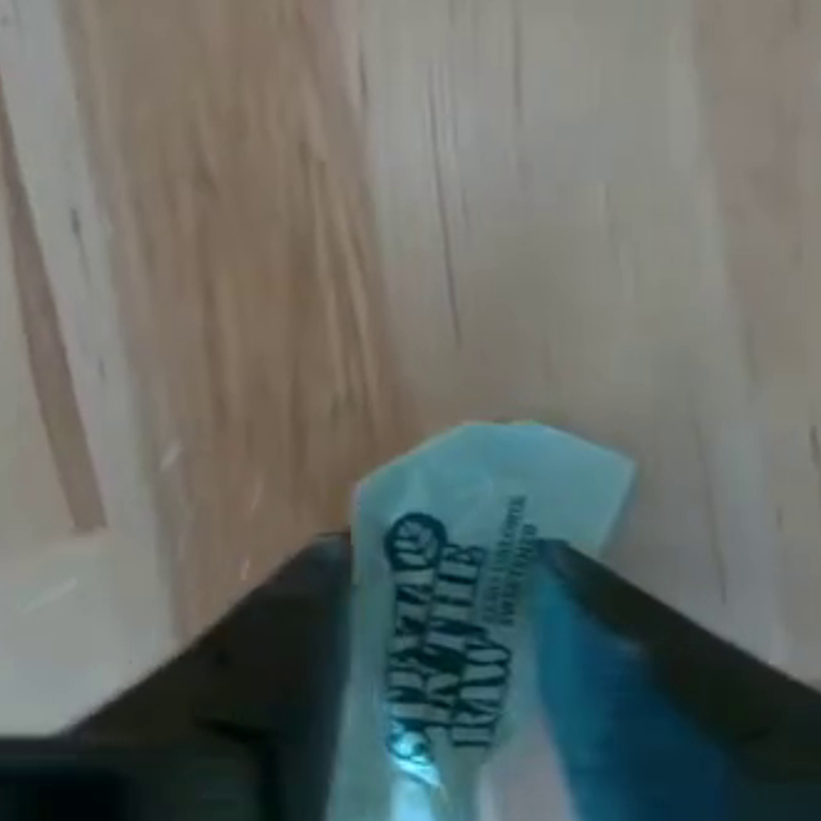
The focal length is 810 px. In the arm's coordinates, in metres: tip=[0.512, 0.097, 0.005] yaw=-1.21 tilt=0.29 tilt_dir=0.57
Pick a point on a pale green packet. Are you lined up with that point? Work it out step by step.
Pale green packet: pixel (501, 486)
Spot straight below the gripper: (451, 584)
Gap right in the image: about 0.007 m
Gap up in the image: about 0.015 m
Image right, in the arm's axes = (cos(yaw), sin(yaw)) = (cos(-1.21), sin(-1.21)) = (0.353, -0.936)
Image up, in the arm's axes = (-sin(yaw), cos(yaw)) = (0.936, 0.353)
Move = gap right * image right + gap up * image up = 0.007 * (0.353, -0.936) + 0.015 * (0.936, 0.353) = (0.017, -0.001) m
Target = tip + move = (0.512, 0.097) + (0.017, -0.001) = (0.529, 0.096) m
Length of the move = sqrt(0.017^2 + (-0.001)^2) = 0.017 m
Lined up (within 0.02 m)? 0.017 < 0.02, so yes
